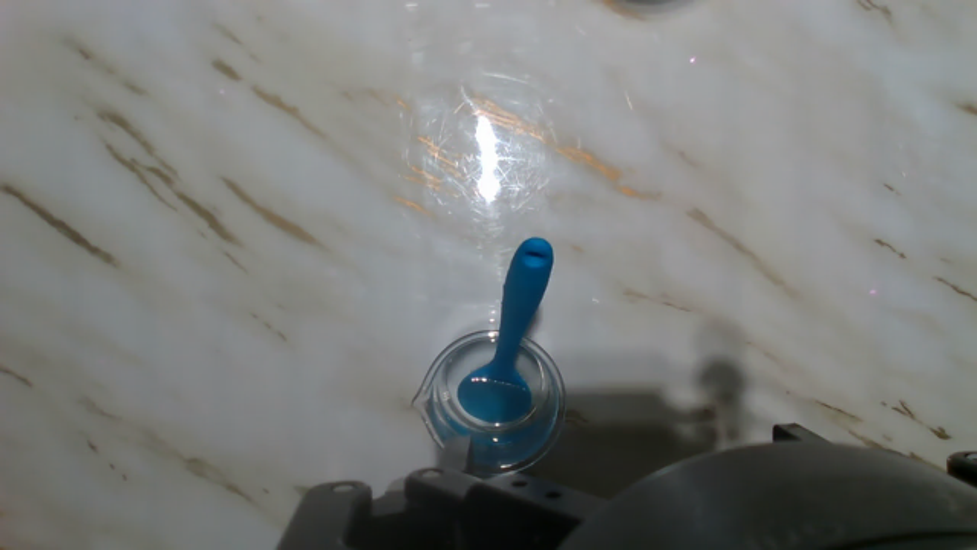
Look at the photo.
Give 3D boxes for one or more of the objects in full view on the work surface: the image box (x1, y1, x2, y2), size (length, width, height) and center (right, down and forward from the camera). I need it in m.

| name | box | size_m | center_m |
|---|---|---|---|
| clear glass beaker | [412, 330, 565, 475] | [0.085, 0.080, 0.022] | [0.004, 0.075, 0.413] |

